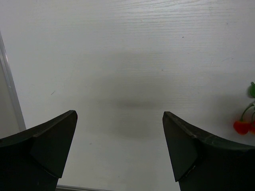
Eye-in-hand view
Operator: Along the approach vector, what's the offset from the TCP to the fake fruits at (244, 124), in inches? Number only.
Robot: 2.0
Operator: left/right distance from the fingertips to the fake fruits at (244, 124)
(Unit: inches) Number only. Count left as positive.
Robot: -8.2
